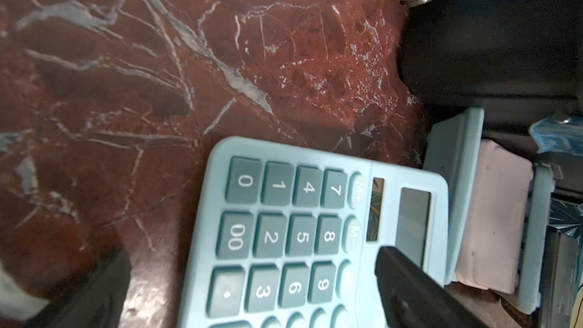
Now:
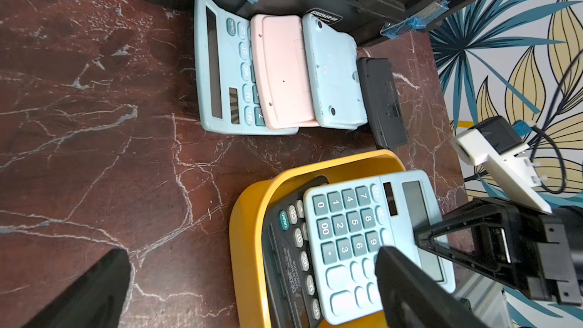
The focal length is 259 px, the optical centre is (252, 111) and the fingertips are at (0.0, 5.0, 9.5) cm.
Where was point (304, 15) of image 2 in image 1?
[539, 166]
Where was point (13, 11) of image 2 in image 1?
[311, 53]
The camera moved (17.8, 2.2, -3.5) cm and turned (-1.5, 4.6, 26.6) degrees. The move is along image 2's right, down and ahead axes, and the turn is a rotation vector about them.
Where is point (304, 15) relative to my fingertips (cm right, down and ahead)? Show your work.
In image 1: (539, 166)
Lens distortion: small
Without the rotation = (539, 166) rotated by (1.5, -4.6, -26.6) degrees = (490, 36)
Parallax in x = 490 − 304 = 186 px
Pixels from centre = 490 − 252 = 238 px
Depth = (focal length × move right − pixels from centre × move ahead) ÷ parallax = (259 × 17.8 − 238 × (-3.5)) ÷ 186 = (4610.2 − (-833)) ÷ 186 = 5443.2 ÷ 186 = 29.3 cm
Right of the camera ≈ 5.9 cm
Down from the camera ≈ -10.1 cm
Offset = (right, down, depth) − fingertips = (5.9, -10.1, 29.3) − (0.0, 5.0, 9.5) = (5.9, -15.1, 19.8) cm
Between the fingers? no
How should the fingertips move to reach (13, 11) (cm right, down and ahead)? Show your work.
In image 1: (311, 53)
Lens distortion: small
Without the rotation = (311, 53) rotated by (1.5, -4.6, -26.6) degrees = (257, 31)
Parallax in x = 257 − 13 = 244 px
Pixels from centre = 257 − 252 = 5 px
Depth = (focal length × move right − pixels from centre × move ahead) ÷ parallax = (259 × 17.8 − 5 × (-3.5)) ÷ 244 = (4610.2 − (-17.5)) ÷ 244 = 4627.7 ÷ 244 = 19.0 cm
Right of the camera ≈ -17.6 cm
Down from the camera ≈ -6.9 cm
Offset = (right, down, depth) − fingertips = (-17.6, -6.9, 19.0) − (0.0, 5.0, 9.5) = (-17.6, -11.9, 9.5) cm
Between the fingers? no
